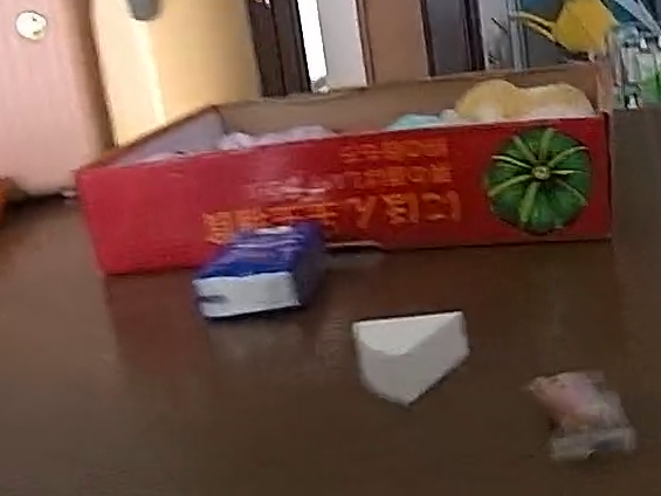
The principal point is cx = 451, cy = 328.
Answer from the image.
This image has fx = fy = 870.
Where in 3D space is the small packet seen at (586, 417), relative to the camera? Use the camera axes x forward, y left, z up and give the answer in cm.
(29.1, -4.4, -1.6)
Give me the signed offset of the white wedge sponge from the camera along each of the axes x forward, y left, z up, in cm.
(33.0, 1.9, 0.4)
